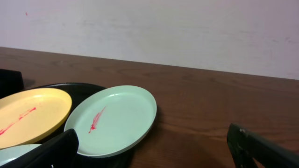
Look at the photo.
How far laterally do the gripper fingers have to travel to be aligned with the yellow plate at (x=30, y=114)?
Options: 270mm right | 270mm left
270mm left
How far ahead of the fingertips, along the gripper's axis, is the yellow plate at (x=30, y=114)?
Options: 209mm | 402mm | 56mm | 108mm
209mm
